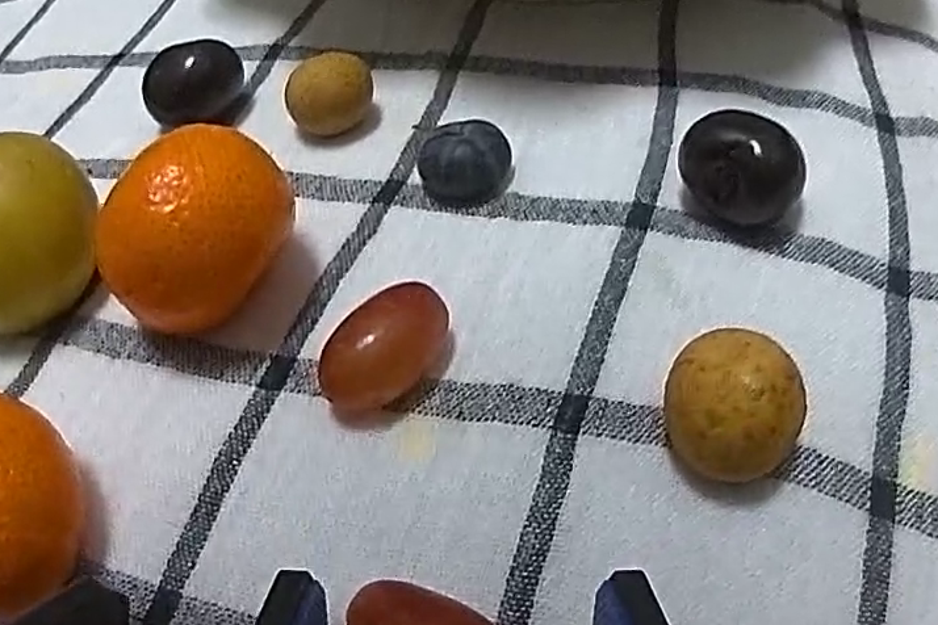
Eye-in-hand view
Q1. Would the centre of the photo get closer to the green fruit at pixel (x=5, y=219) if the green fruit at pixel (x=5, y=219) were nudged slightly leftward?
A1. no

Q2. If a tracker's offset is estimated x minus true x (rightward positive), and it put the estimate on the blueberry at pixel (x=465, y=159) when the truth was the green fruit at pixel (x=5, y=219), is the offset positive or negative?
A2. positive

